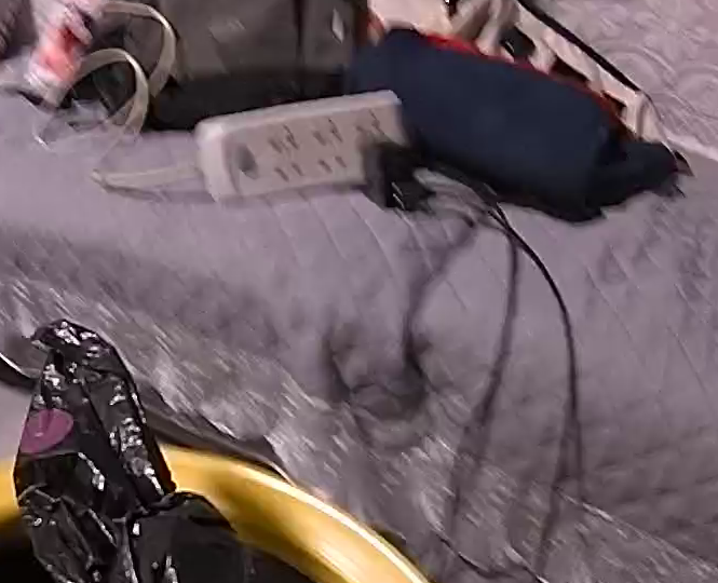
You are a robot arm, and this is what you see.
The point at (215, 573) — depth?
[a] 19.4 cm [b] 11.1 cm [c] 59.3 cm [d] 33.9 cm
b
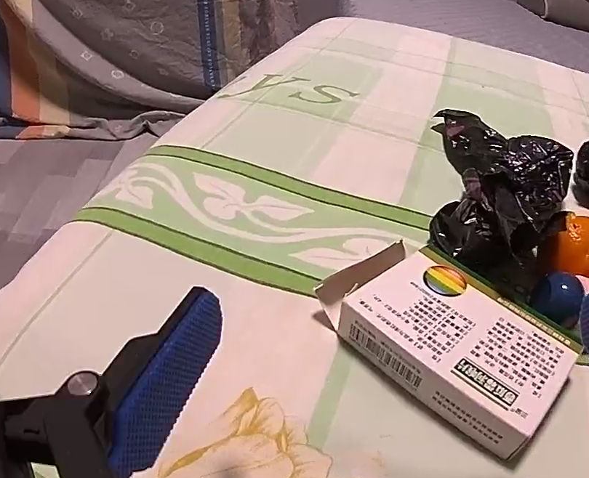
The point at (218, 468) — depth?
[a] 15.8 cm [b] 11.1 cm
a
